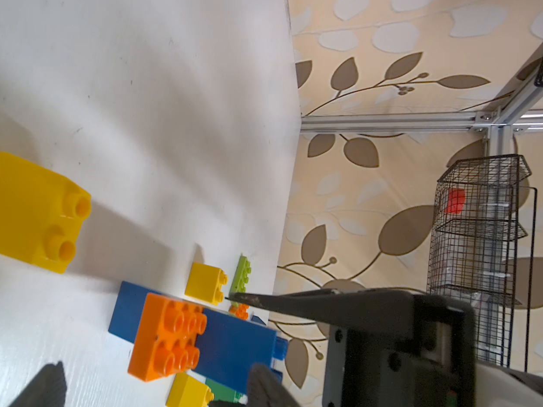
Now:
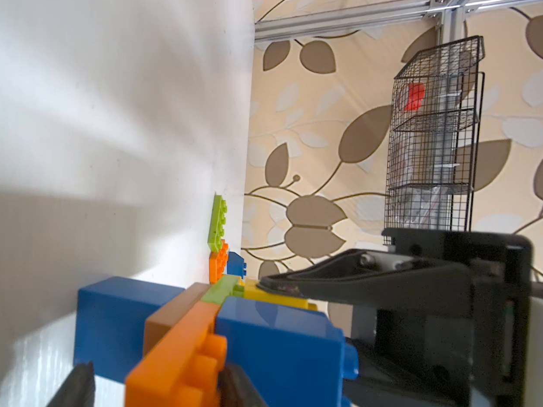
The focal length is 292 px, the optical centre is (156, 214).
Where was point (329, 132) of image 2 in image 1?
[370, 222]
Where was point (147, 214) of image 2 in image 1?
[177, 250]
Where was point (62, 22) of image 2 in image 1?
[144, 128]
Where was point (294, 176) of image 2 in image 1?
[331, 258]
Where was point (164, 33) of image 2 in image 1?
[207, 130]
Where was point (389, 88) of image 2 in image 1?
[432, 189]
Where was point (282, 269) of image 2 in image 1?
[310, 351]
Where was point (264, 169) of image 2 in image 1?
[300, 246]
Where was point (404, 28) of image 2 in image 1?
[450, 137]
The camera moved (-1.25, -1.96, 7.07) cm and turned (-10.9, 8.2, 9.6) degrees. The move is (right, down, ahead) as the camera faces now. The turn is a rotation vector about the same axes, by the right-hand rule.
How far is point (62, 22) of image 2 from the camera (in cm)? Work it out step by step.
Same point in image 1: (144, 128)
Lens distortion: small, but non-square pixels can throw off triangulation
Depth by eye ≈ 10.0 cm
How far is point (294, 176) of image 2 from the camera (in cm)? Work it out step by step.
Same point in image 1: (331, 258)
Lens distortion: small
Corrected for the turn = (331, 258) rotated by (10.9, -8.2, -9.6) degrees = (278, 177)
Parallax in x = 278 - 294 = -16 px
Pixels from centre = 278 - 156 = 122 px
Depth = (focal length * move right - pixels from centre * move ahead) / parallax = (292 * (-1.25) - 122 * 7.07) / (-16) = (-365 - 862.54) / (-16) = -1227.54 / (-16) = 76.7 cm
